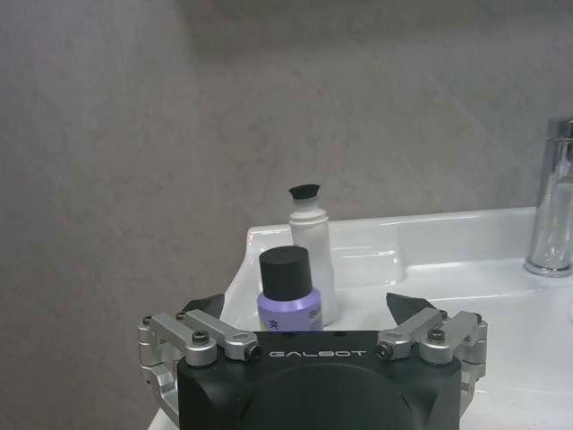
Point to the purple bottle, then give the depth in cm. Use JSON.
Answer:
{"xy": [288, 296], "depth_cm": 23.2}

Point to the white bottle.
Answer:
[309,247]

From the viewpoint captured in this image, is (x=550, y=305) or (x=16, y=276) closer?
(x=550, y=305)

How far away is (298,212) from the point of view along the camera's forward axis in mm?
353

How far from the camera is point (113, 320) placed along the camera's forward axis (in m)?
0.595

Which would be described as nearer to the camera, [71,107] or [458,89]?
[458,89]

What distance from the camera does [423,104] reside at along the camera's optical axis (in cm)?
47.2

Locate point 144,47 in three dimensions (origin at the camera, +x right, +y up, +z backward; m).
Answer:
(-0.197, 0.236, -0.483)

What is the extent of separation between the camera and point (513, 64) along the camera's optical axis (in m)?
0.452

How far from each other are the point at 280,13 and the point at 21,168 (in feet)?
1.484

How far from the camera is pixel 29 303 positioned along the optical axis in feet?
1.970

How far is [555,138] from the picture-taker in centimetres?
39.4

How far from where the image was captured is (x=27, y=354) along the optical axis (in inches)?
24.73

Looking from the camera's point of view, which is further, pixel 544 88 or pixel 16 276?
pixel 16 276

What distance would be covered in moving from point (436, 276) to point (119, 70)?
20.40 inches

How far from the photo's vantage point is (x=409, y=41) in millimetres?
455

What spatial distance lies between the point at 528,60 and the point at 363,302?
37.5 centimetres

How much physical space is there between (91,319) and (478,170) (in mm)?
655

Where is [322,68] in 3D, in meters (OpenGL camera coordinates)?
(0.047, 0.202, -0.471)
